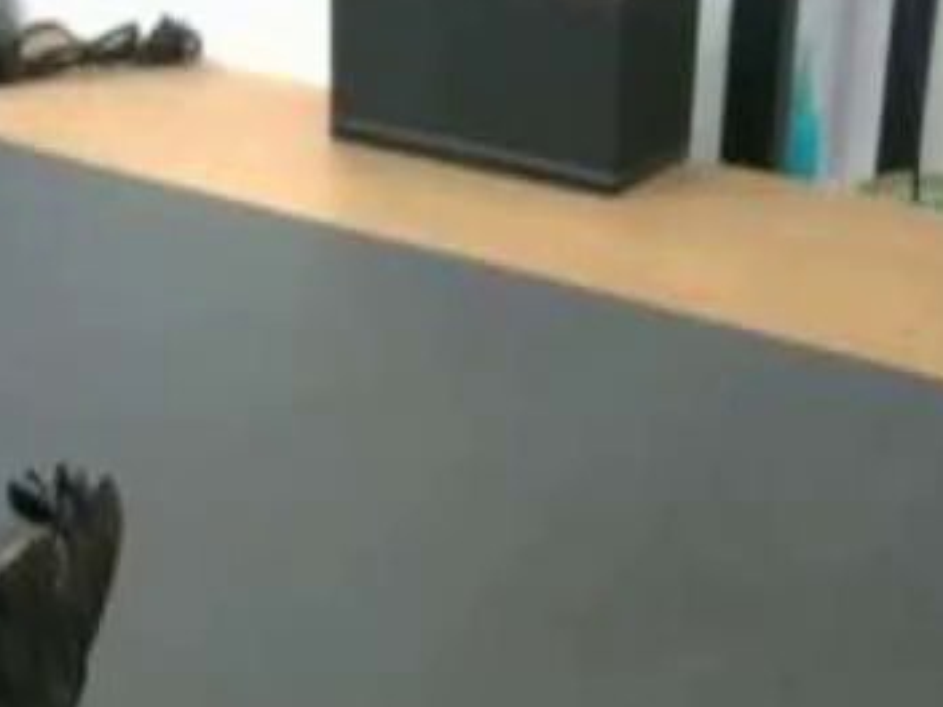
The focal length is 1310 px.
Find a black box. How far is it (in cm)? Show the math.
Position in the image: (537, 62)
Edge pixels: (333, 37), (692, 78)
Span in pixels = sqrt((692 - 333)^2 + (78 - 37)^2) = 361 px
True span ≈ 22.3 cm
Depth = focal length * true span / span in pixels = 1310 * 22.3 / 361 = 80.9 cm
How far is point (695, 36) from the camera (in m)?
0.814
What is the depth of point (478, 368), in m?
0.536
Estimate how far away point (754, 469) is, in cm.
47.3
